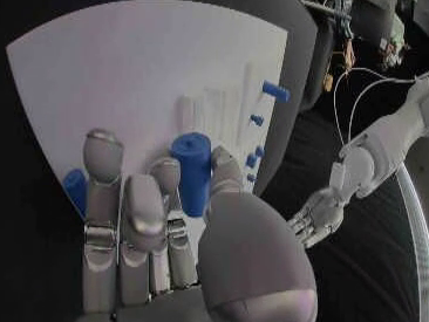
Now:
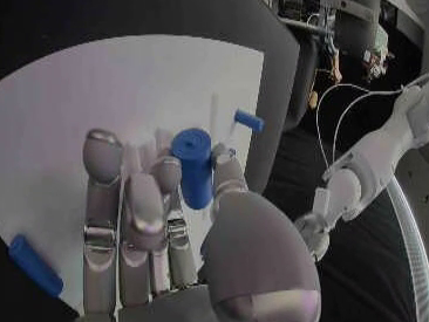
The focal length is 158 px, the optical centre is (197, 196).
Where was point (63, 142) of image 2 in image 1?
[124, 85]
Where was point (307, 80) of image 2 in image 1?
[323, 62]
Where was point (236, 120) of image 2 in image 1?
[263, 90]
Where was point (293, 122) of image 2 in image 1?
[308, 104]
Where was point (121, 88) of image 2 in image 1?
[177, 45]
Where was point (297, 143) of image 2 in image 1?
[310, 126]
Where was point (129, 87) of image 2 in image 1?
[184, 45]
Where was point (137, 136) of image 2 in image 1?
[186, 91]
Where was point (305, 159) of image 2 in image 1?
[318, 143]
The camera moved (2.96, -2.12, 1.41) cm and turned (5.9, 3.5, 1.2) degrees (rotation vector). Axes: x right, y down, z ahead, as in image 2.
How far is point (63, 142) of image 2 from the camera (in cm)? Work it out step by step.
Match in image 1: (124, 85)
Lens distortion: too large to triangulate
Estimated depth ≈ 7.6 cm
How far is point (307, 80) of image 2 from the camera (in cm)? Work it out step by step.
Match in image 1: (323, 62)
Lens distortion: too large to triangulate
Estimated depth ≈ 101.1 cm
